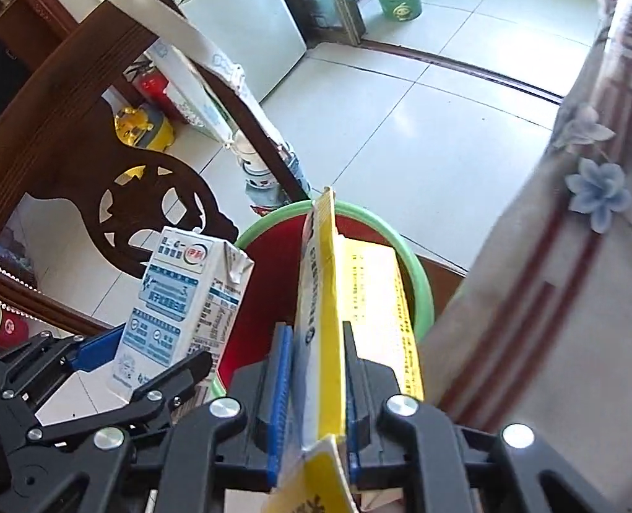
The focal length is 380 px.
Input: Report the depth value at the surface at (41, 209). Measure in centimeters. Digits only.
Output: 203.7
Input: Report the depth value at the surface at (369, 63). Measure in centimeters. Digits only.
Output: 146.1
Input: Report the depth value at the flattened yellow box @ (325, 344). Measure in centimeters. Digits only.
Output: 10.5
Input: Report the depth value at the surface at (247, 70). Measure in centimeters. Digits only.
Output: 144.3
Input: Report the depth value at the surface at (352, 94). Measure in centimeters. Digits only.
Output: 141.7
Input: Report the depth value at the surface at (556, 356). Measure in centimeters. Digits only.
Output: 20.2
